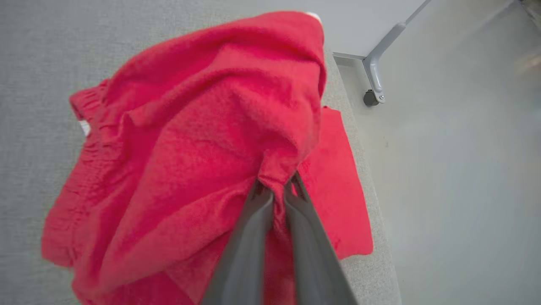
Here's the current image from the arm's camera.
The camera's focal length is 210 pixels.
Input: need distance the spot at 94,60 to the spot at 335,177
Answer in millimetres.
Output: 266 millimetres or so.
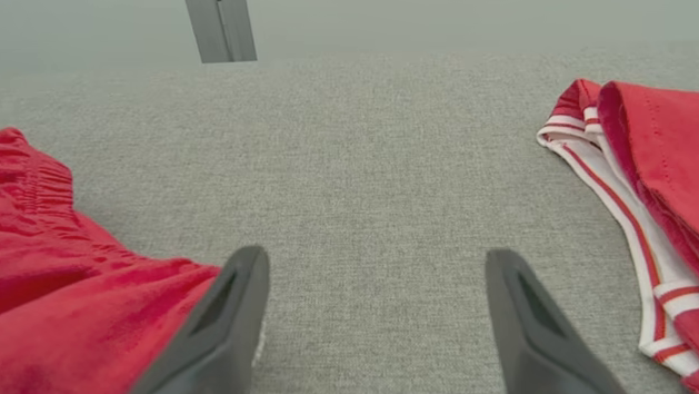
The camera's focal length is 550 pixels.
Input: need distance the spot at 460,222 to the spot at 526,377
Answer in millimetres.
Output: 164 millimetres or so.
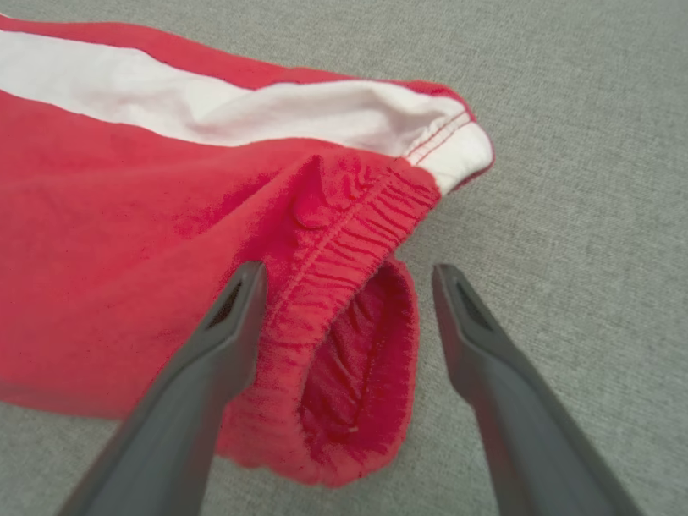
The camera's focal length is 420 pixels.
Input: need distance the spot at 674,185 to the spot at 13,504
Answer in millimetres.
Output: 271 millimetres or so.
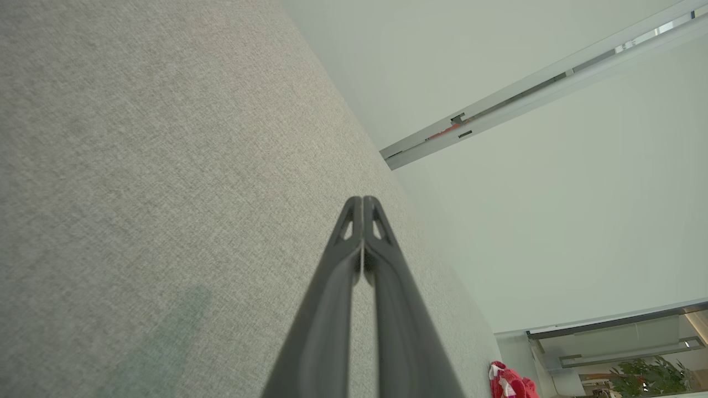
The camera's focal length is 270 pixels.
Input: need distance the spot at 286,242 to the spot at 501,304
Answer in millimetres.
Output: 1144 millimetres or so.
